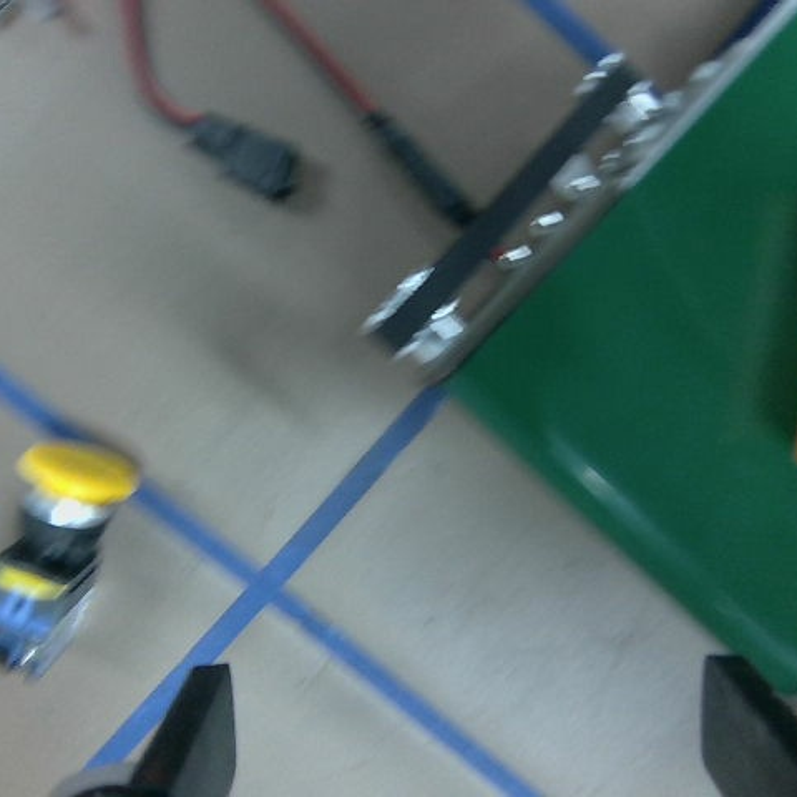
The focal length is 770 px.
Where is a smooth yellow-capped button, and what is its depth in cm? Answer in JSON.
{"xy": [88, 474], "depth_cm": 27.4}
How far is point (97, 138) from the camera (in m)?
0.268
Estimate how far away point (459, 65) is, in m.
0.274
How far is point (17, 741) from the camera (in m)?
0.290
